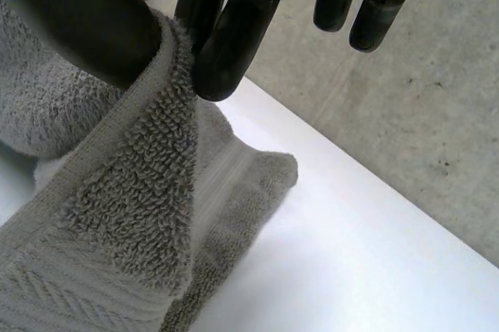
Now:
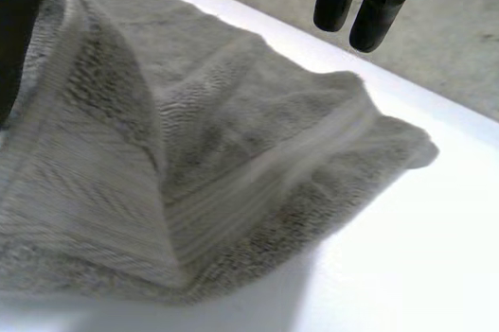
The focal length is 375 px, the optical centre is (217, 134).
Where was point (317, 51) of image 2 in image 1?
[389, 208]
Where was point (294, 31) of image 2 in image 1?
[368, 176]
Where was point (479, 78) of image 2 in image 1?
out of view
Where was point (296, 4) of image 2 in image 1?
[377, 147]
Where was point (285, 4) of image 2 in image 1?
[364, 143]
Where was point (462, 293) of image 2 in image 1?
out of view
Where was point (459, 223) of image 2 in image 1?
out of view
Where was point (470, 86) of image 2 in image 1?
out of view
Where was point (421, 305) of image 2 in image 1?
out of view
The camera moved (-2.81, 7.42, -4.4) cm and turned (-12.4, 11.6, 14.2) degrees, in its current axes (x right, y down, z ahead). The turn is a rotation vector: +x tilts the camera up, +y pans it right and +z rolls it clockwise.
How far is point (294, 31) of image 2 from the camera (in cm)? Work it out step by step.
Same point in image 1: (368, 176)
Lens distortion: small
With the camera's turn undone = (368, 176) rotated by (12.4, -11.6, -14.2) degrees = (282, 68)
Disparity in y = 68 - 31 = 37 px
Pixels from centre = 68 - 134 = -66 px
Depth = (focal length * move down - pixels from centre * move ahead) / disparity = (375 * 7.42 - (-66) * (-4.4)) / 37 = (2782.5 - 290.4) / 37 = 2492.1 / 37 = 67.4 cm
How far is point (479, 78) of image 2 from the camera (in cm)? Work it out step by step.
Same point in image 1: out of view, so can't triangulate
Estimated depth ~ 58.5 cm
